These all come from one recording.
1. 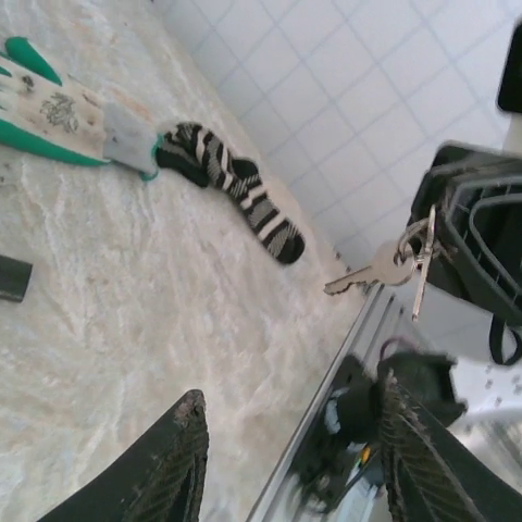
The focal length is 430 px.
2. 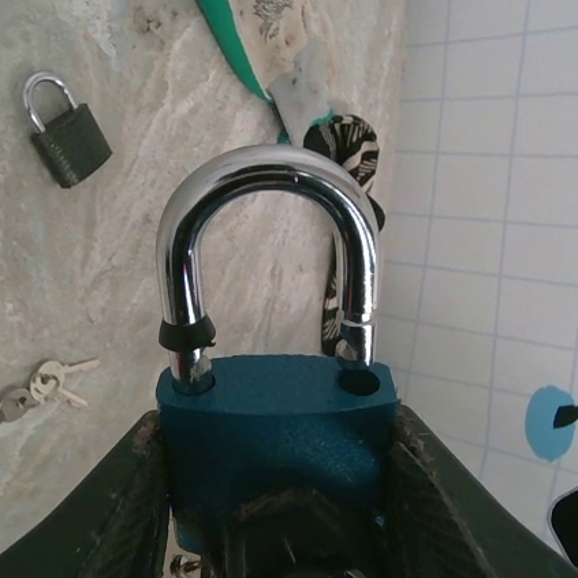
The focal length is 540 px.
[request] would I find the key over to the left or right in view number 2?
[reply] left
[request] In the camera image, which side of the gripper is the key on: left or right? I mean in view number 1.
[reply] right
